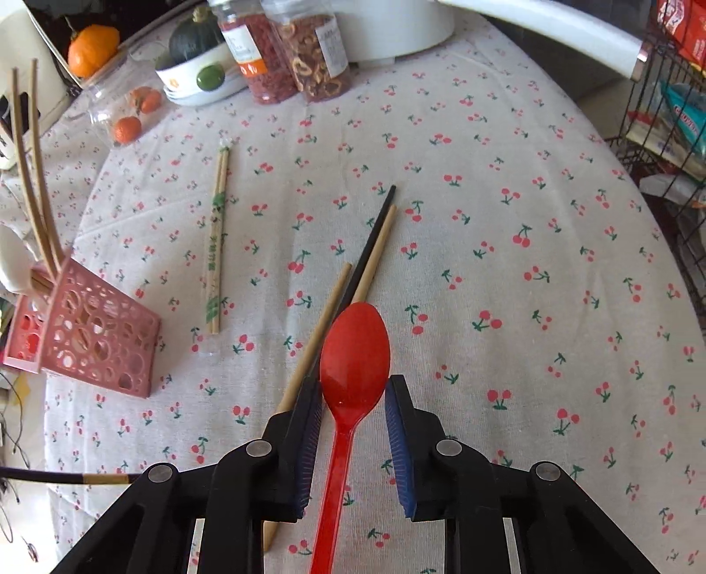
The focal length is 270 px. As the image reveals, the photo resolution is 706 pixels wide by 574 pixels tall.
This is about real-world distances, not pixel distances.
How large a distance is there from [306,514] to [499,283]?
175mm

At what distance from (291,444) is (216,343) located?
0.148 m

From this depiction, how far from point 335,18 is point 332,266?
0.243 metres

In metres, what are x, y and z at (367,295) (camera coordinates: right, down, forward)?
(0.008, -0.001, 0.198)

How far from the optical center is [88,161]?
0.429 m

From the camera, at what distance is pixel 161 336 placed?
0.713 feet

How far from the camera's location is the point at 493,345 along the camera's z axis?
0.557ft

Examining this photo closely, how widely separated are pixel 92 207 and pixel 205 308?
276 mm

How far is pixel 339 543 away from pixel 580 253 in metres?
0.229

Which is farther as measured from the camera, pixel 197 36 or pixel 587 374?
pixel 197 36

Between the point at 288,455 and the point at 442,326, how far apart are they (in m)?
0.127

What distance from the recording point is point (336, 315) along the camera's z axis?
194mm

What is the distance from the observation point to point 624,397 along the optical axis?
0.135 m

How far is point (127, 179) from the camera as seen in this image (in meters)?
0.310

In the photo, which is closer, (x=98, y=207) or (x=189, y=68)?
(x=189, y=68)

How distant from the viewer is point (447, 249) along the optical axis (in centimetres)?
19.9

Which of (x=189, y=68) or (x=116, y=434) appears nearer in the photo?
(x=116, y=434)

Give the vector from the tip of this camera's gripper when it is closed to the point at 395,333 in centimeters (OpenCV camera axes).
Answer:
(2.2, -1.6, 5.6)

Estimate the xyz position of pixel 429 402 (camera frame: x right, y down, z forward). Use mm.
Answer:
(40, 56, 165)

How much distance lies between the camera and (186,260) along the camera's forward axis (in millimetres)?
240

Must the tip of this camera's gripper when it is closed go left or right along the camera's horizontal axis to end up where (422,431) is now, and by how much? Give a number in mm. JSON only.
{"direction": "right", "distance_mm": 18}

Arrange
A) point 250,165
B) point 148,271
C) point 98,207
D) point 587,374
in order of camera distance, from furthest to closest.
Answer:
point 98,207
point 250,165
point 148,271
point 587,374

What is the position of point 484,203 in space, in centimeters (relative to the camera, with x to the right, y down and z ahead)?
(8.9, -6.5, 20.7)

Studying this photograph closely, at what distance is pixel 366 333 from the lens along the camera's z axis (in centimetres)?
11.9

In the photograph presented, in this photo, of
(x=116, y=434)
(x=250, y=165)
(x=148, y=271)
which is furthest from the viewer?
(x=250, y=165)

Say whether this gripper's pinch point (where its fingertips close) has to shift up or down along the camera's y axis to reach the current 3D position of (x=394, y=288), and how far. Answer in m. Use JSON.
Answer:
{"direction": "up", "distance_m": 0.041}

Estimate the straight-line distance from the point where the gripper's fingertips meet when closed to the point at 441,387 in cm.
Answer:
6.1
